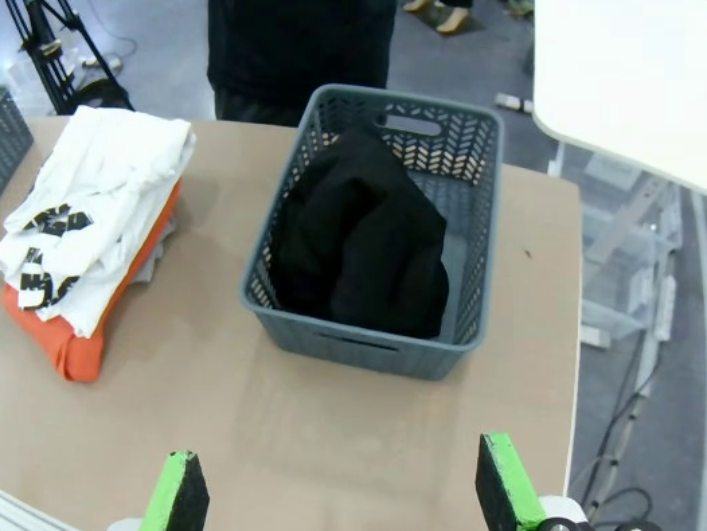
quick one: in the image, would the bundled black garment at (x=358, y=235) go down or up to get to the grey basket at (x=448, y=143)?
up
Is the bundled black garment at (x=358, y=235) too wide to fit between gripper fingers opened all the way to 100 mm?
yes
